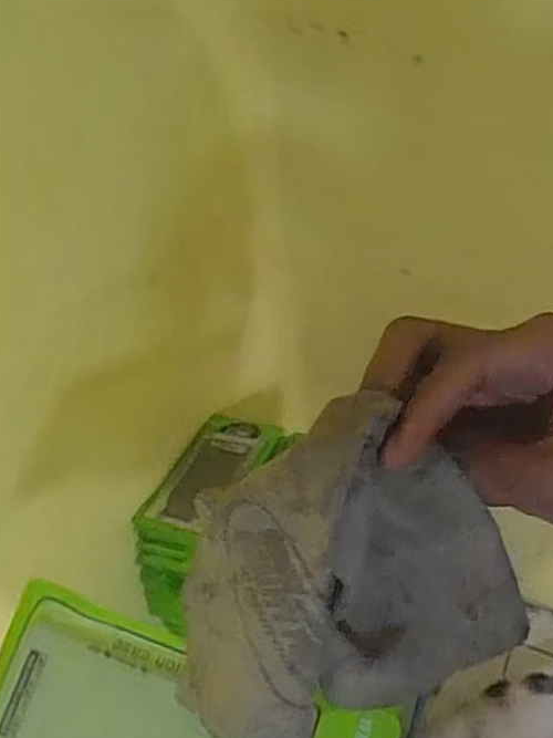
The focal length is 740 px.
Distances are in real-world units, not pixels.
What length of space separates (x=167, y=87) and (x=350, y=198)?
31.0 cm

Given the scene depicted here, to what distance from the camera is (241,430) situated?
101.0cm

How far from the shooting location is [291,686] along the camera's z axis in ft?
0.856

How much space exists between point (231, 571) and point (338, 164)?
0.858m

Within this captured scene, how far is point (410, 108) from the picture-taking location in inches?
36.55

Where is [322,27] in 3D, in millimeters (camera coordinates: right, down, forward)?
(52, -371, 853)

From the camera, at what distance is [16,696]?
0.373 meters

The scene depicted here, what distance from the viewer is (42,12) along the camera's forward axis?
0.827 metres

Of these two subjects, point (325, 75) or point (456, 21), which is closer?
point (456, 21)

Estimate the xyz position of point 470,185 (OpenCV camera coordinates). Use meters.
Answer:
(0.272, -0.253, 1.050)

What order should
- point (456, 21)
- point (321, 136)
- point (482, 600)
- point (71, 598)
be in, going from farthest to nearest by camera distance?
point (321, 136), point (456, 21), point (71, 598), point (482, 600)

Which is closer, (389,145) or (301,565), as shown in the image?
(301,565)

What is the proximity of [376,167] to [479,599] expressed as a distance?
2.754 feet

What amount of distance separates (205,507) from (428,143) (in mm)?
548

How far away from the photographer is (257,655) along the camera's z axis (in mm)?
261

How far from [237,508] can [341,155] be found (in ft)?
2.760

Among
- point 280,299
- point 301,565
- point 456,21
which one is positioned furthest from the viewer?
point 280,299

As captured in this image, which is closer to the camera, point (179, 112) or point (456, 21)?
point (456, 21)

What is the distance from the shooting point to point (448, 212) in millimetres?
1105

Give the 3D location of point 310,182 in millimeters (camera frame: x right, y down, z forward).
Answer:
(49, -258, 1068)

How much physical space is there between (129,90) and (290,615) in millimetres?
800

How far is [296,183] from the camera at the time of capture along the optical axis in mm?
1068

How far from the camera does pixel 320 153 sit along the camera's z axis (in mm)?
1022
